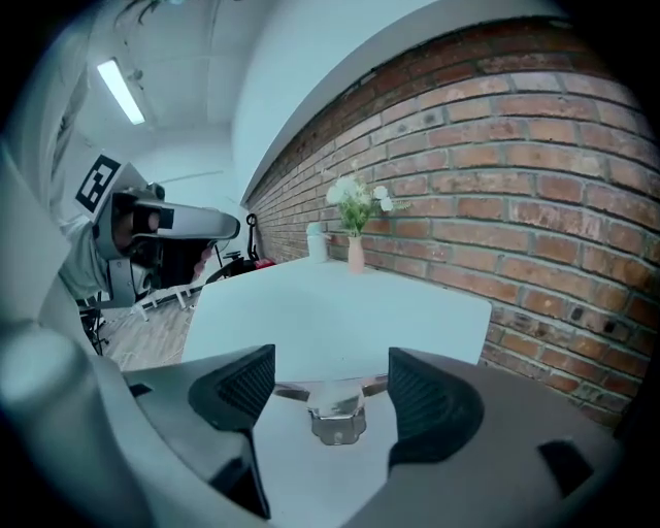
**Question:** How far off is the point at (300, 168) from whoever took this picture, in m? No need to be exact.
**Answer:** 0.79

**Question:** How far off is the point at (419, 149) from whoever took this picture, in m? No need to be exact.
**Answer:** 0.31

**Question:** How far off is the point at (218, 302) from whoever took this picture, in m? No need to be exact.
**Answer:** 0.41

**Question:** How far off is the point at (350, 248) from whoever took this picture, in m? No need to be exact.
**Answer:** 0.53

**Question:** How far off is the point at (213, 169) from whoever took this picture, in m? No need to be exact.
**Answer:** 2.04

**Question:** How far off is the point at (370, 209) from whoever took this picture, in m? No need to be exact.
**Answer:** 0.40

